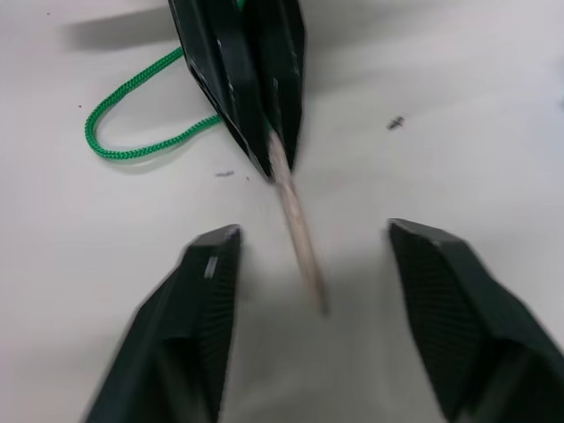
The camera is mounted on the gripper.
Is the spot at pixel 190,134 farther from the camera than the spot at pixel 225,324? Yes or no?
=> Yes
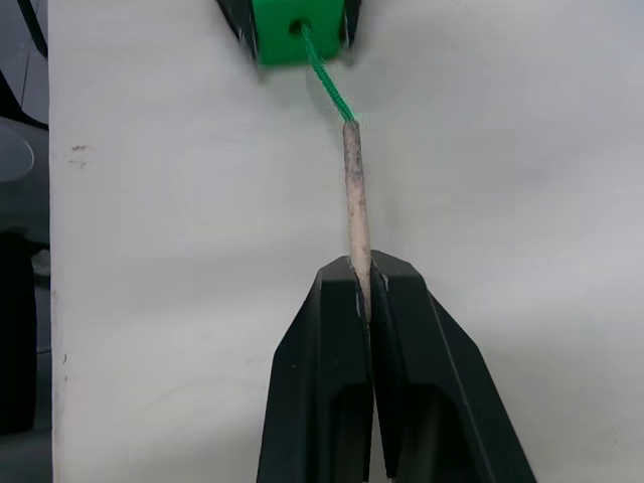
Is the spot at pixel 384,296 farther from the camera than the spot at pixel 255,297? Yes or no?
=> No
